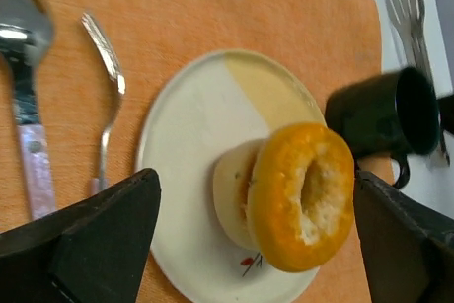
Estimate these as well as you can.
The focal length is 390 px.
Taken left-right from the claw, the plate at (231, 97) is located 1.0 in to the left.
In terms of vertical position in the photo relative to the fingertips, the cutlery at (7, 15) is further up.
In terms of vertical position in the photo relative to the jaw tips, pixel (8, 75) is further up.
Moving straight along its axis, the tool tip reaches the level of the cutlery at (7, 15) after 3.8 in.
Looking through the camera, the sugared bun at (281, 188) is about 9.2 in away.
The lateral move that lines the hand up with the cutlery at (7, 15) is 5.3 in to the left.
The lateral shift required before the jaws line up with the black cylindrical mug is 4.4 in to the right.
